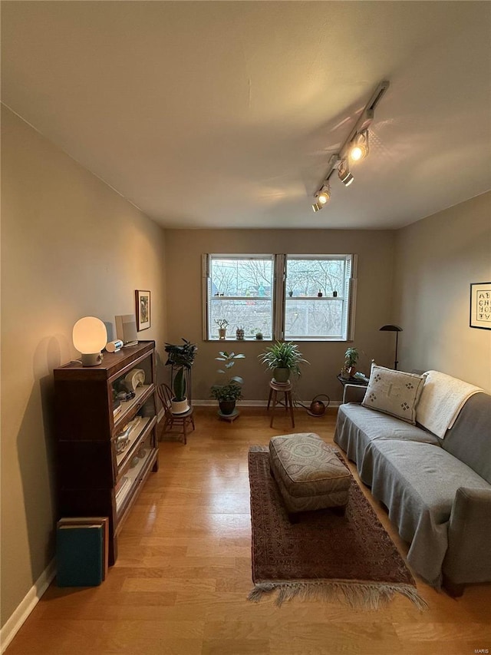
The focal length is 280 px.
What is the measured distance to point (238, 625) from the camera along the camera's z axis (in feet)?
4.46

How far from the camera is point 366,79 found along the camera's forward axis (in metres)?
1.09

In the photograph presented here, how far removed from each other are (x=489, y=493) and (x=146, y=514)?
215 cm

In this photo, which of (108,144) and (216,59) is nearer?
(216,59)

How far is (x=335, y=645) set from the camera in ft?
4.24

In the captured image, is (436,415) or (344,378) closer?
(436,415)

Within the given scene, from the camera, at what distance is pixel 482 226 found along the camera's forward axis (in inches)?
91.7

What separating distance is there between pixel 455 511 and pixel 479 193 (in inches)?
95.5

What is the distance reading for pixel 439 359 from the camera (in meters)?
2.83

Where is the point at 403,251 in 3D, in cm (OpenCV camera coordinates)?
(205, -99, 358)

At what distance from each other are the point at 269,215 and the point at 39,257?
2257 mm

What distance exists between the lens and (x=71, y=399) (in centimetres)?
153

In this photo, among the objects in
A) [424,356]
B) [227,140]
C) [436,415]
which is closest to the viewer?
[227,140]

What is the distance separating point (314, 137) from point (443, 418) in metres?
2.29

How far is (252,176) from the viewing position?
2016 millimetres

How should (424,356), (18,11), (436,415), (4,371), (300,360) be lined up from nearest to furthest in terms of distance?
(18,11) → (4,371) → (436,415) → (424,356) → (300,360)

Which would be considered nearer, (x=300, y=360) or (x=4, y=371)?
(x=4, y=371)

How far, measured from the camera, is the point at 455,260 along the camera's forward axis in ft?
8.63

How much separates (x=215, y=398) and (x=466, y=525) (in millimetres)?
2892

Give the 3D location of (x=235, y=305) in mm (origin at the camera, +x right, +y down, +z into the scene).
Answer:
(-150, -321, 3982)

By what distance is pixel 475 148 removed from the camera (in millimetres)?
1619

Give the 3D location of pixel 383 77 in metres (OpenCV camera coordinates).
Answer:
(0.54, -0.98, 1.08)

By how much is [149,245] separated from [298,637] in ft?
11.0
